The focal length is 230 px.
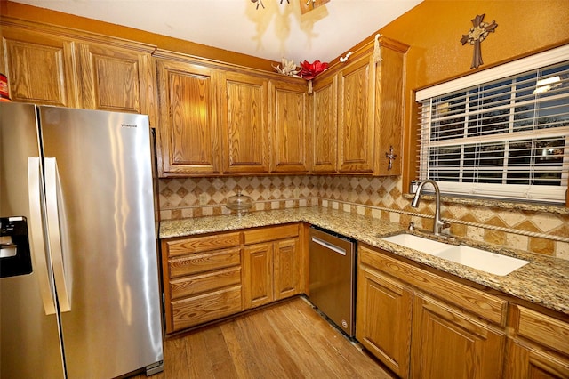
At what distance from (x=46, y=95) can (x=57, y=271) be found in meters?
1.16

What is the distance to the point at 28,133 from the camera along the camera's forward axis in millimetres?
1157

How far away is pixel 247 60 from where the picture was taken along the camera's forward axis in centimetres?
247

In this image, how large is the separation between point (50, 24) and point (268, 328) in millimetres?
2716

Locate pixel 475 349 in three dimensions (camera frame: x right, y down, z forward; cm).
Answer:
(86, 72, 104)

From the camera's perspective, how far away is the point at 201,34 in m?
2.10

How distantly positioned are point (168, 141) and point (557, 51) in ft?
8.33

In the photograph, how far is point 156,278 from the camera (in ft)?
4.99

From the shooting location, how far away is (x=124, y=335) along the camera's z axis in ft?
4.80

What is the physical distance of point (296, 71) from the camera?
2.51 meters

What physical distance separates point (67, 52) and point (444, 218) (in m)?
2.89

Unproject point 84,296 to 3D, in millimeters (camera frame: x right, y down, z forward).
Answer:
(-1151, 618, 1323)

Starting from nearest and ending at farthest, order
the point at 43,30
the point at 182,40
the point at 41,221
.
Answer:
the point at 41,221 → the point at 43,30 → the point at 182,40

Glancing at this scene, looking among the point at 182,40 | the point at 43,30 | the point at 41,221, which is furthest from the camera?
the point at 182,40

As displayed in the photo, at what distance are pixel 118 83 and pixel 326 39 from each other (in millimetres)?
1823

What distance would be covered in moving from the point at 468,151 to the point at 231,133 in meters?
1.94

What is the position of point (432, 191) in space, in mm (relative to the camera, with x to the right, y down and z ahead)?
(1189, 18, 1844)

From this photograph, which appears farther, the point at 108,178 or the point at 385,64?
the point at 385,64

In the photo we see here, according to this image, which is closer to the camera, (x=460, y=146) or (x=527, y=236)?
(x=527, y=236)

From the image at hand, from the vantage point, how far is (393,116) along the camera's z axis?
1.88 meters

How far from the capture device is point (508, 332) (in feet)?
3.09

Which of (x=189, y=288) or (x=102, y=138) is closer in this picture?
(x=102, y=138)

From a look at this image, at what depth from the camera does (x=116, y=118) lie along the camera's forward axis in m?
1.34
